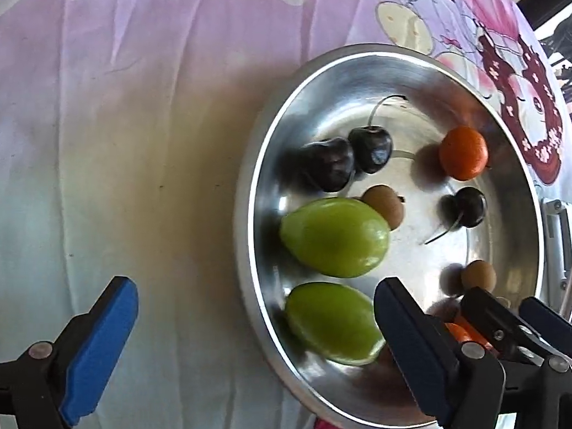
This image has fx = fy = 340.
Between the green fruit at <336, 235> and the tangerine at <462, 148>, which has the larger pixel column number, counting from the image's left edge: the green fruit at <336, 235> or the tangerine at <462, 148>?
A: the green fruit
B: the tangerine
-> B
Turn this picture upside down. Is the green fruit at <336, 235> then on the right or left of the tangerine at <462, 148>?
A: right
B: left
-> A
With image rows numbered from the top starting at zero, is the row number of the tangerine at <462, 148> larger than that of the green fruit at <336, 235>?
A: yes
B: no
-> B
